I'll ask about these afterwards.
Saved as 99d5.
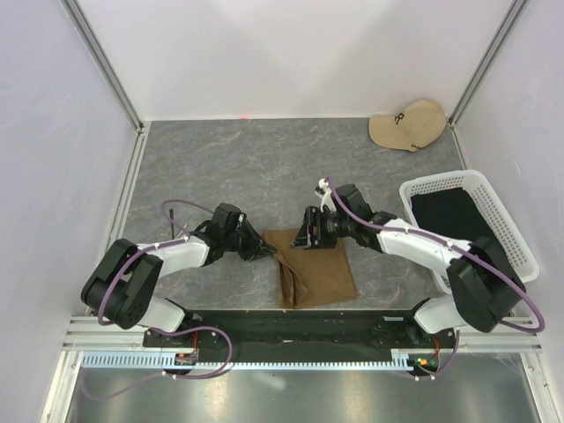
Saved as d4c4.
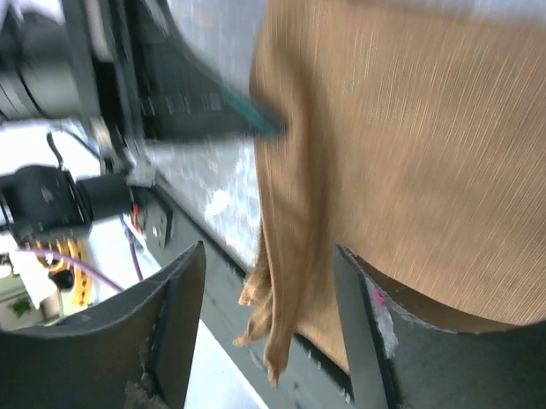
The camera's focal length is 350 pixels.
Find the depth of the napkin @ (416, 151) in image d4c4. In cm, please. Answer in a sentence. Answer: I'd estimate 18.6 cm.
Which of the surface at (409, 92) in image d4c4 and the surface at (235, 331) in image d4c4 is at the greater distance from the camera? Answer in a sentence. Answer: The surface at (235, 331) in image d4c4 lies farther out.
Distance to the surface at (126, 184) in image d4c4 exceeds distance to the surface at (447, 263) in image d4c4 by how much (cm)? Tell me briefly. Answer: By about 25.7 cm.
